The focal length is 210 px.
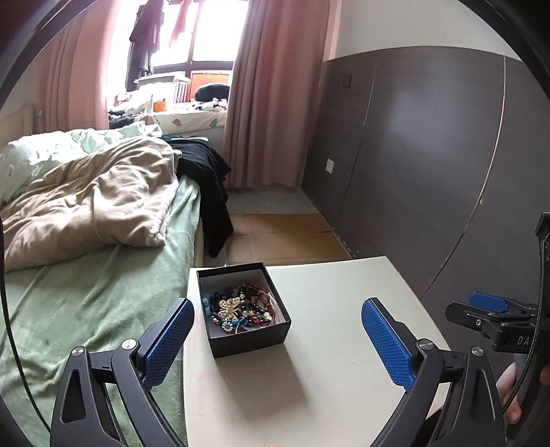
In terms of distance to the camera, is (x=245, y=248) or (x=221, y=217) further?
(x=245, y=248)

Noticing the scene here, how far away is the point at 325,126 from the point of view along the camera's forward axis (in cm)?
135.6

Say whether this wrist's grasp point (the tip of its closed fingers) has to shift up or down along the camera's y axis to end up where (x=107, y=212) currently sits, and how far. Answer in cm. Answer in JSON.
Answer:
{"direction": "up", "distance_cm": 9.1}

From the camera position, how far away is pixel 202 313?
0.30m

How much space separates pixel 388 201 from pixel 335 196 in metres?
0.49

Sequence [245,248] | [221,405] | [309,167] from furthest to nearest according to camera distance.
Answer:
[309,167]
[245,248]
[221,405]

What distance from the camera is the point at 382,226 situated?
919mm

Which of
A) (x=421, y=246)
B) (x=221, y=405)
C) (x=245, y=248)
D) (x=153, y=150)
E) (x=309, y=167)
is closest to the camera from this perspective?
(x=221, y=405)

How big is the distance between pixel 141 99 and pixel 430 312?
292.7 centimetres

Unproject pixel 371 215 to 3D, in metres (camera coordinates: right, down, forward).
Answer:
(0.482, -0.121, 0.999)

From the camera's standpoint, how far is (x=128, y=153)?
0.55 metres

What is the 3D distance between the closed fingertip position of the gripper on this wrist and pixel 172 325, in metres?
0.07

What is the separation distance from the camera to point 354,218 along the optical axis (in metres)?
1.15

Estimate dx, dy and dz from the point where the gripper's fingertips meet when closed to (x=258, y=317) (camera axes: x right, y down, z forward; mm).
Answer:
(-24, 71, 141)

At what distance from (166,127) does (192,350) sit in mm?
1643

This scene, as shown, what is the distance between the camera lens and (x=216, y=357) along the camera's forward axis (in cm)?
24.2

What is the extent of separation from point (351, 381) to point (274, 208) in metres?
1.37

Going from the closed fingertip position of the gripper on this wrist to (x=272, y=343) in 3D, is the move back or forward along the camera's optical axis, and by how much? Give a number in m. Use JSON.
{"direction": "forward", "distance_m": 0.139}

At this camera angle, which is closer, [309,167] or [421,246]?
[421,246]

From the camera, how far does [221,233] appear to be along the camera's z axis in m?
1.08

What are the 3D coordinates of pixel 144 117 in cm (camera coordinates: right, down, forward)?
(-102.6, -94.6, 120.4)

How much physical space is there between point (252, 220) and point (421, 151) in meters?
1.06

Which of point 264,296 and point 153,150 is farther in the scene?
point 153,150

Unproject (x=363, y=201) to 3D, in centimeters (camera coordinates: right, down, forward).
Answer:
(46.6, -20.3, 105.5)

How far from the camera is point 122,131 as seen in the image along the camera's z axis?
914 mm

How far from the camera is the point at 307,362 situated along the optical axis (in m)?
0.26

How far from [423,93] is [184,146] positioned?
3.779 ft
